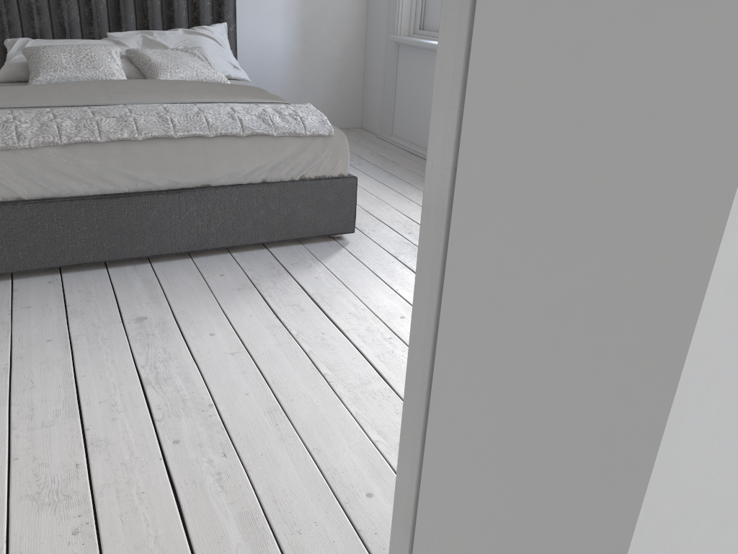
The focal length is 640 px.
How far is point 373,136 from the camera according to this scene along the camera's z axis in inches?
213

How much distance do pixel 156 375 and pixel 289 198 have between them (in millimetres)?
1173

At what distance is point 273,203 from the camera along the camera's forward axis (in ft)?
9.42

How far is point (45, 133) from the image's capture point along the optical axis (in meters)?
2.39

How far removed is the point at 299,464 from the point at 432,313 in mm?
1173

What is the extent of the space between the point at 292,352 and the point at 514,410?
171 cm

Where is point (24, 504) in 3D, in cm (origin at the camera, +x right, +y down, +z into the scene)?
(-79, 53, 146)

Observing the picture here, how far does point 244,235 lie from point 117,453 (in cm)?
139

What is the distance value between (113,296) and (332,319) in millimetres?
846

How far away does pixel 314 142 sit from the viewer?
9.37ft

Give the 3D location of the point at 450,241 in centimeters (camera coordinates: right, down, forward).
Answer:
(7, -3, 52)

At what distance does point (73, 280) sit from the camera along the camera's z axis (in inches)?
100

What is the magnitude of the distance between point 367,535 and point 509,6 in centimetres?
127

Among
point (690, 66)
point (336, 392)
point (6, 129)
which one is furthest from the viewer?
point (6, 129)

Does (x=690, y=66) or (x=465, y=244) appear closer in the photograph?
(x=690, y=66)

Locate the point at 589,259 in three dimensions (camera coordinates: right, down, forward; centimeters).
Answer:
(13, -1, 39)

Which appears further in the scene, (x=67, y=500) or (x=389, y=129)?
(x=389, y=129)

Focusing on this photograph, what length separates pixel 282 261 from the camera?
2.84 meters

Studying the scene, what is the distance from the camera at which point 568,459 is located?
43 cm

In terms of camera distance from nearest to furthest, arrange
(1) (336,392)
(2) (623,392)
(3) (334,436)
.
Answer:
(2) (623,392) < (3) (334,436) < (1) (336,392)

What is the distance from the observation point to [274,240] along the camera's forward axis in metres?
2.94

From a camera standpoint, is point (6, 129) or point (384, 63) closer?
point (6, 129)

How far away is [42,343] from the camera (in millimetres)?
2099
